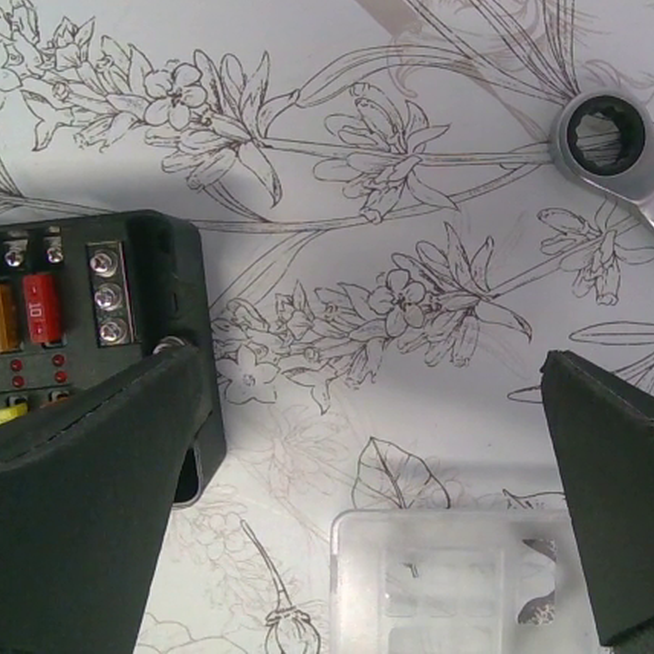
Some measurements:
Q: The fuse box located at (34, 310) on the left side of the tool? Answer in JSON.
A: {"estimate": true}
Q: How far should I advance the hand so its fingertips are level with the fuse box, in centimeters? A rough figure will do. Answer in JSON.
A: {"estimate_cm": 2}
